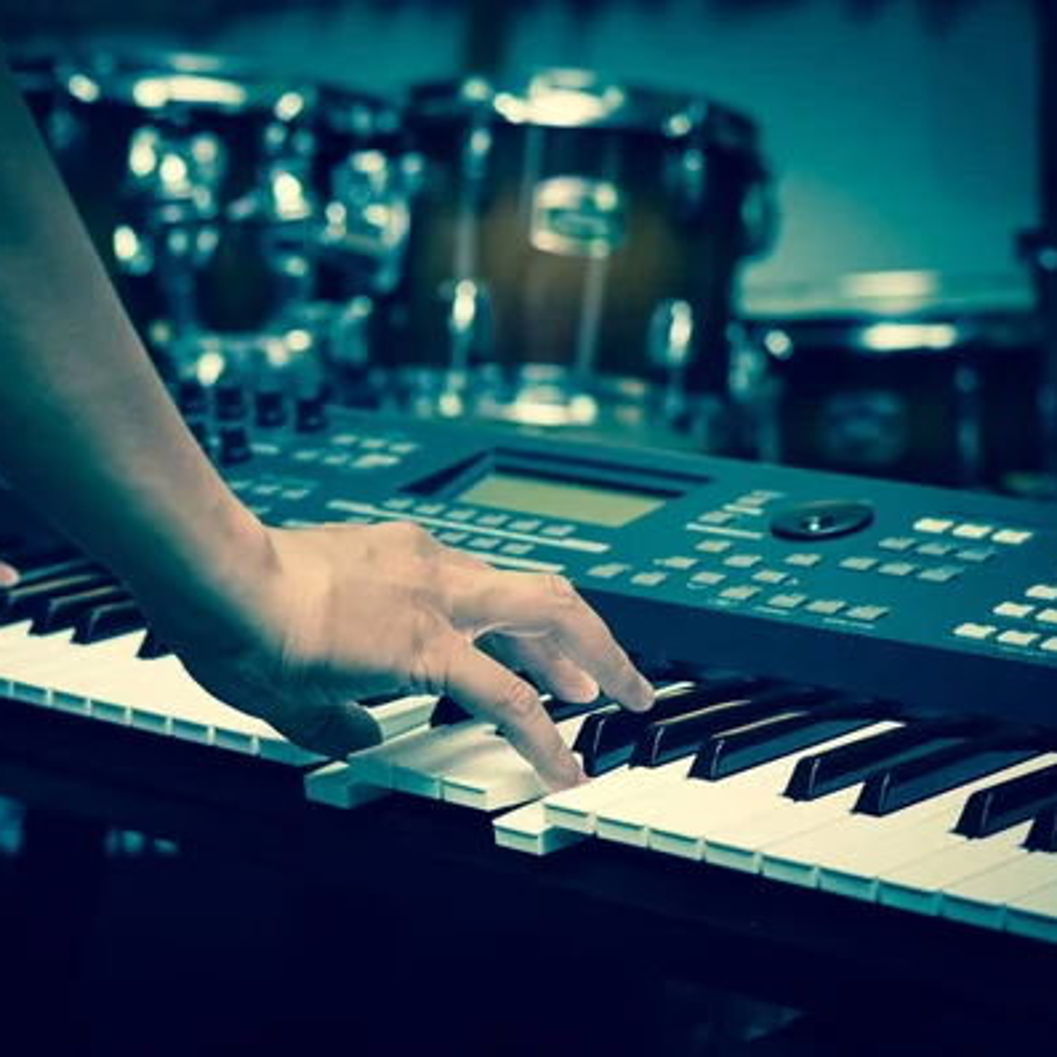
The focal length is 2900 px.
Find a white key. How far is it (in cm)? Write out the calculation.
Location: (871, 829)
Edge pixels: (760, 871), (1055, 760)
Span in pixels = sqrt((1055 - 760)^2 + (871 - 760)^2) = 315 px
Actual span: about 10.3 cm
Depth = focal length * actual span / span in pixels = 2900 * 10.3 / 315 = 94.8 cm
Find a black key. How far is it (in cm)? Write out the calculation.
Location: (877, 754)
Edge pixels: (784, 792), (983, 720)
Span in pixels = sqrt((983 - 784)^2 + (792 - 720)^2) = 212 px
Actual span: about 7.5 cm
Depth = focal length * actual span / span in pixels = 2900 * 7.5 / 212 = 102.6 cm
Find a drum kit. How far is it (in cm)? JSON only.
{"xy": [560, 275], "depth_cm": 280.7}
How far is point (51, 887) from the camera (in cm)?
157.5
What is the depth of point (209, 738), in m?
1.08
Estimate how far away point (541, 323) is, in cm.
282.4
